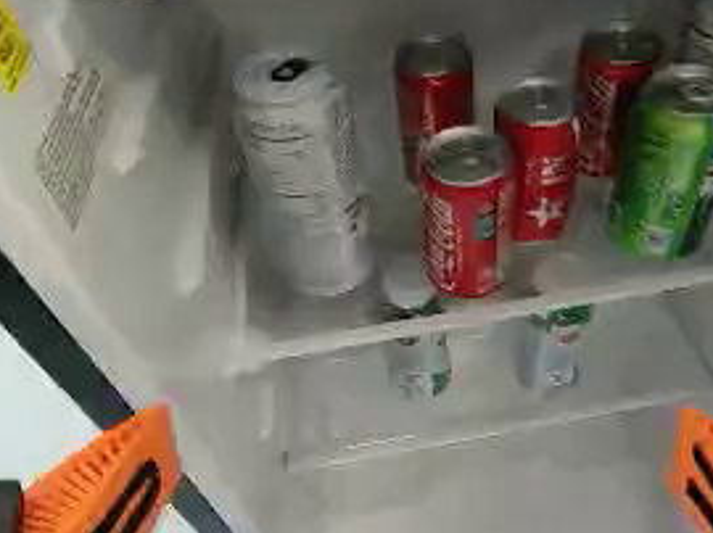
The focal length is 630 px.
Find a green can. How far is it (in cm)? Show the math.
Pixel: (666, 154)
Endpoints: (635, 255), (695, 64)
Size in pixels = sqrt((695 - 635)^2 + (255 - 64)^2) = 200 px
Physical size: about 12.5 cm
Distance from the camera = focal length * physical size / size in pixels = 630 * 12.5 / 200 = 39.4 cm
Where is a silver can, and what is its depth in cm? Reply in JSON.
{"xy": [297, 135], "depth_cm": 33.7}
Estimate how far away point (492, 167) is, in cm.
36.0
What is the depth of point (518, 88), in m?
0.41
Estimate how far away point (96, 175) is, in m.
0.25
